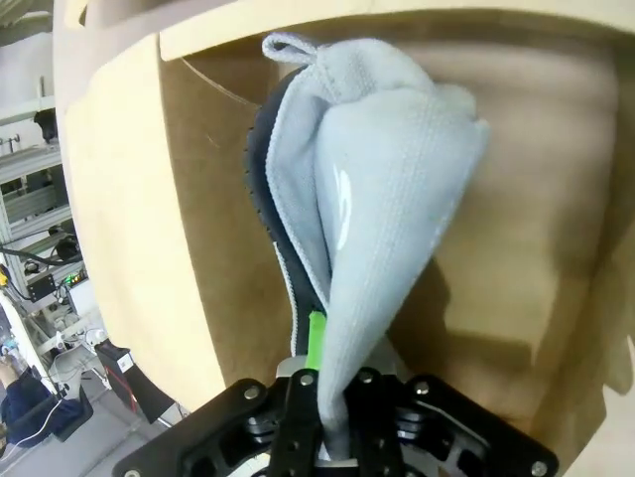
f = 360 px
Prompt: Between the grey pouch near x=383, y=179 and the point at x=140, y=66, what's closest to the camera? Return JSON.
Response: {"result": "grey pouch near x=383, y=179"}

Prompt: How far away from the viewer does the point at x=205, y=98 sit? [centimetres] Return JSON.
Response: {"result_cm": 15.4}

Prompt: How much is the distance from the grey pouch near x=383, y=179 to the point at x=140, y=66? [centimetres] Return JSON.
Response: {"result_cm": 13.7}

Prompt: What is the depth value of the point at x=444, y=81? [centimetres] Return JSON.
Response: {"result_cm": 15.6}

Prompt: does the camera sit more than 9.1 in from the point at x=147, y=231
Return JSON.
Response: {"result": false}

